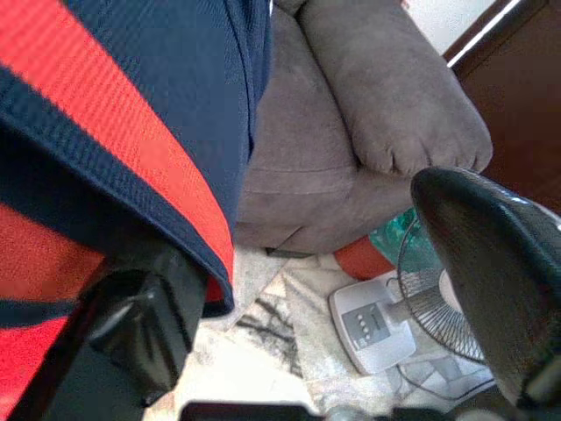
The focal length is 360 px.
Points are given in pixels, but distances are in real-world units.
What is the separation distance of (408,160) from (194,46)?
578 mm

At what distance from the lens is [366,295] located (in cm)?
99.3

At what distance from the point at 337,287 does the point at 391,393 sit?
0.983 feet

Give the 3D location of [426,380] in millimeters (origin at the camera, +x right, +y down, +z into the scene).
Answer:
(417, 499, 1008)

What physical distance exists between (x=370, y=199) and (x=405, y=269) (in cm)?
20.8

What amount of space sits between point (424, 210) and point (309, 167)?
48.6 centimetres

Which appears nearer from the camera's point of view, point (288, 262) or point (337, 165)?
point (337, 165)

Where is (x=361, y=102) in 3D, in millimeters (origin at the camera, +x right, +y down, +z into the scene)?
(147, -188, 643)

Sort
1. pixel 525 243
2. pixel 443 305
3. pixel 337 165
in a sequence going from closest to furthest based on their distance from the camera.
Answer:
pixel 525 243, pixel 337 165, pixel 443 305

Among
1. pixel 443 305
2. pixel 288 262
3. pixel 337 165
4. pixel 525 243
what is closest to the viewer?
pixel 525 243

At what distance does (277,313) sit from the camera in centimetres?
86.9

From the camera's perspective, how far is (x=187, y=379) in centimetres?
68.8

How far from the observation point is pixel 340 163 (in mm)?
616

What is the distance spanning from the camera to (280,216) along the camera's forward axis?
657 millimetres

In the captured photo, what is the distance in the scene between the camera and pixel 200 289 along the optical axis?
0.234 ft

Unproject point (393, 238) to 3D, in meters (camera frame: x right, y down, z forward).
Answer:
(0.270, 0.078, 0.851)

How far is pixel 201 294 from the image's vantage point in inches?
2.83

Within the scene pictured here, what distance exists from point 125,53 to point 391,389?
1.047 meters

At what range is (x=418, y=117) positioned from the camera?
59.7 cm

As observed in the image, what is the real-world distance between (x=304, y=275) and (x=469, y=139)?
0.541 m

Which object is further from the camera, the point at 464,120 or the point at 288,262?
the point at 288,262

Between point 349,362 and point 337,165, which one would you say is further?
point 349,362

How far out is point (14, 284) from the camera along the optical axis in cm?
7.7
